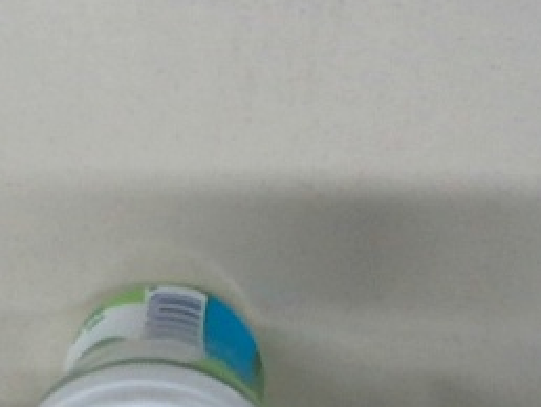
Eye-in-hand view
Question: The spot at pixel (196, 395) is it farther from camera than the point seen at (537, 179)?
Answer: no

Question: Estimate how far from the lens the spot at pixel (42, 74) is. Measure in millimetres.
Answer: 201

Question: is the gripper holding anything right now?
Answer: i can't see the gripper's fingers in view, so there's no sign of it holding anything.

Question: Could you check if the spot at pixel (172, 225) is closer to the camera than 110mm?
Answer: no

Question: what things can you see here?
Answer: a labelled tub on a pale surface

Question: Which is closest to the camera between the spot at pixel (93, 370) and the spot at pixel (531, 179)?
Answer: spot at pixel (93, 370)

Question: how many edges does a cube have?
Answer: a cube has twelve edges.

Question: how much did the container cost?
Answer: can't tell from the photo

